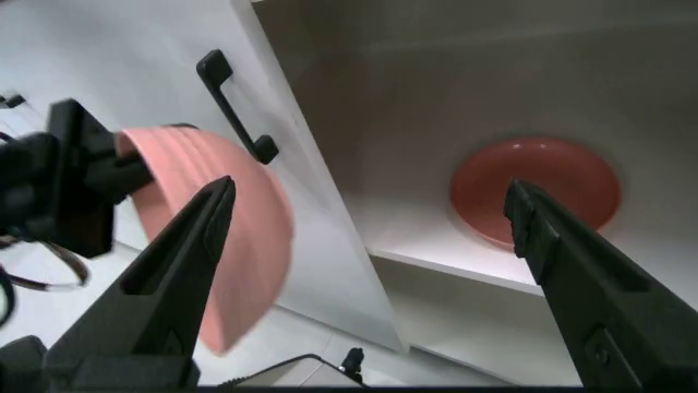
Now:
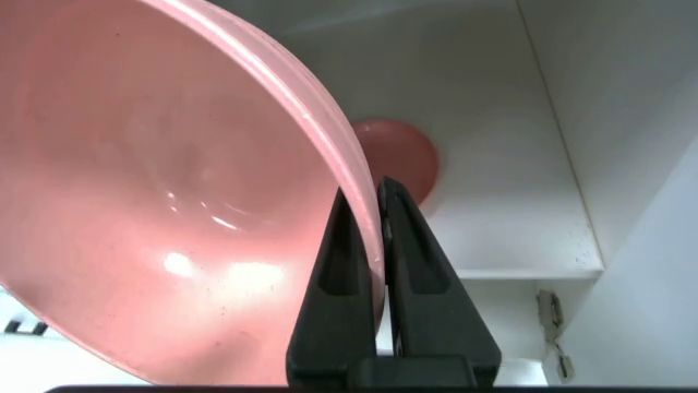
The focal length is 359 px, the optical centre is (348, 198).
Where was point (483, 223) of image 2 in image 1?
[676, 263]
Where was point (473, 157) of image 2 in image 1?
[669, 192]
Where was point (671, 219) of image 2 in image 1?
out of view
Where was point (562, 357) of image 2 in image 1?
out of view
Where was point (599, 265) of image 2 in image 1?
out of view
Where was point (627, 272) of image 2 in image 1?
out of view
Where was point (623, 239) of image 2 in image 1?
out of view
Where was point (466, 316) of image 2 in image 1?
on the gripper
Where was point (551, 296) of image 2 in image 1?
out of view
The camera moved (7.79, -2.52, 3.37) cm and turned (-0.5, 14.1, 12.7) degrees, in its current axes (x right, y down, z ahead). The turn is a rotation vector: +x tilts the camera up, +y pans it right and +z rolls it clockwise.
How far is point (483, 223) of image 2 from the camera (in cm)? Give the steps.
Same point in image 1: (676, 263)
Lens distortion: small
With the camera's turn undone = (676, 263) rotated by (0.5, -14.1, -12.7) degrees = (546, 197)
Disparity in x = 546 - 483 = 63 px
Pixels from centre = 546 - 348 = 198 px
Depth = (focal length * move right - pixels from centre * move ahead) / disparity = (359 * 7.79 - 198 * 3.37) / 63 = (2796.61 - 667.26) / 63 = 2129.35 / 63 = 33.8 cm
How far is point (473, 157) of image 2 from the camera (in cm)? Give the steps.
Same point in image 1: (669, 192)
Lens distortion: small
With the camera's turn undone = (669, 192) rotated by (0.5, -14.1, -12.7) degrees = (530, 139)
Disparity in x = 530 - 473 = 57 px
Pixels from centre = 530 - 348 = 182 px
Depth = (focal length * move right - pixels from centre * move ahead) / disparity = (359 * 7.79 - 182 * 3.37) / 57 = (2796.61 - 613.34) / 57 = 2183.27 / 57 = 38.3 cm
